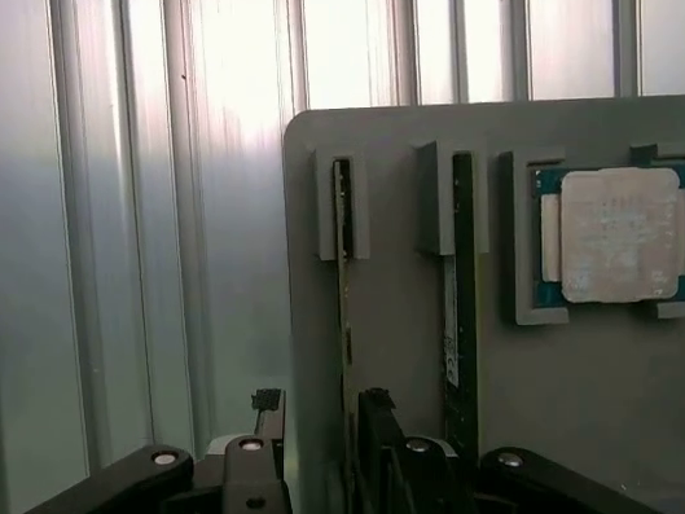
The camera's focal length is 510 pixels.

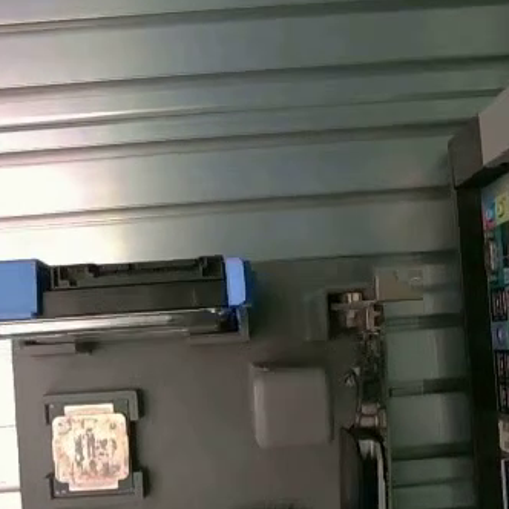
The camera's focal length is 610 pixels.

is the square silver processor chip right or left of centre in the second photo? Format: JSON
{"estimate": "left"}
